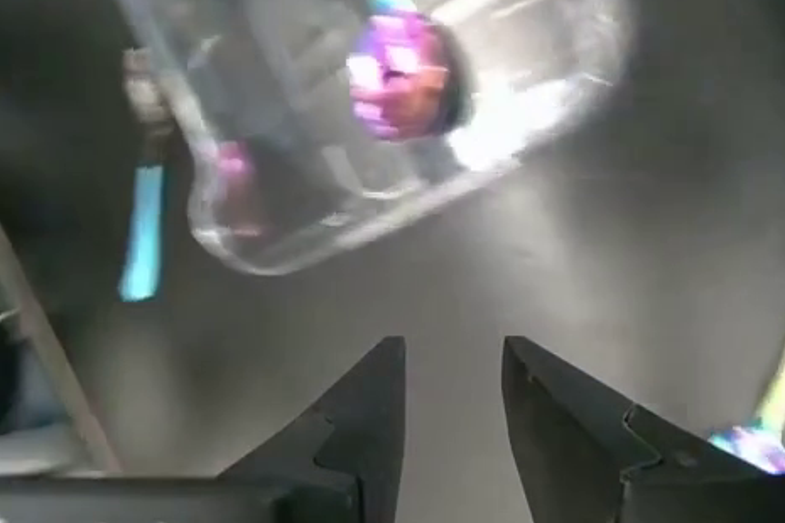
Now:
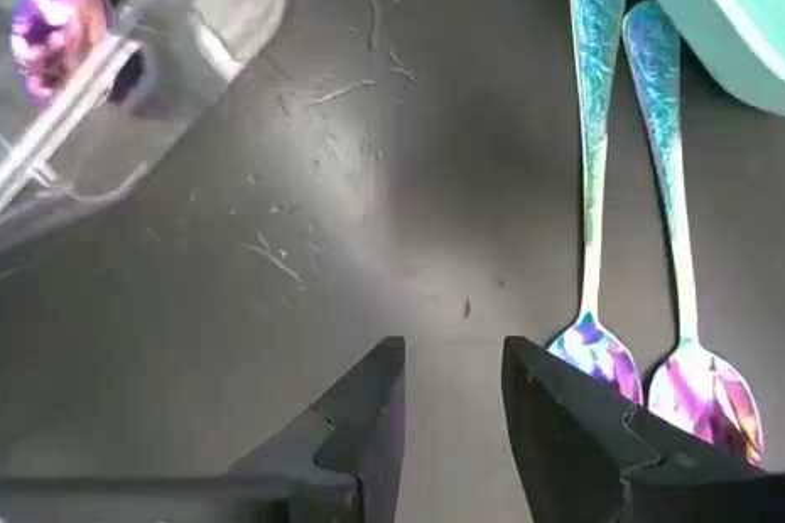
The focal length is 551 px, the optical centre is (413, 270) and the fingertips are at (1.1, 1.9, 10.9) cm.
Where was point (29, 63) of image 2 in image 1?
[373, 96]
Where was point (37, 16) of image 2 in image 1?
[394, 61]
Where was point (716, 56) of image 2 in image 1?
out of view
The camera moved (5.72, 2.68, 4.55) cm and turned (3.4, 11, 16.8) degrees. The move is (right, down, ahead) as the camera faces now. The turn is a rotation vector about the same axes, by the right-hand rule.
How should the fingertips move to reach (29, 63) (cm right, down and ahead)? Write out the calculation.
Match in image 1: (373, 96)
Lens distortion: small
Corrected for the turn = (373, 96) rotated by (-3.4, -11, -16.8) degrees = (221, 160)
Shift in x = 221 − 29 = 192 px
Pixels from centre = 221 − 413 = -192 px
Depth = (focal length × move right − pixels from centre × move ahead) / shift = (551 × 5.72 − (-192) × 4.55) / 192 = (3151.72 − (-873.6)) / 192 = 4025.32 / 192 = 21.0 cm
Right of the camera ≈ -14.9 cm
Down from the camera ≈ -8.0 cm
From the fingertips = (right, down, depth) − fingertips = (-14.9, -8.0, 21.0) − (1.1, 1.9, 10.9) = (-16.0, -9.9, 10.1) cm
Would the fingertips close on that exact spot? no
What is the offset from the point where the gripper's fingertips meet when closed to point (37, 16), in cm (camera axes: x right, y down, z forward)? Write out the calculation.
Match in image 1: (394, 61)
Lens distortion: small
Corrected for the turn = (394, 61) rotated by (-3.4, -11, -16.8) degrees = (232, 121)
Shift in x = 232 − 37 = 195 px
Pixels from centre = 232 − 413 = -181 px
Depth = (focal length × move right − pixels from centre × move ahead) / shift = (551 × 5.72 − (-181) × 4.55) / 195 = (3151.72 − (-823.55)) / 195 = 3975.27 / 195 = 20.4 cm
Right of the camera ≈ -14.1 cm
Down from the camera ≈ -9.6 cm
From the fingertips = (right, down, depth) − fingertips = (-14.1, -9.6, 20.4) − (1.1, 1.9, 10.9) = (-15.2, -11.5, 9.5) cm
Would the fingertips close on that exact spot? no
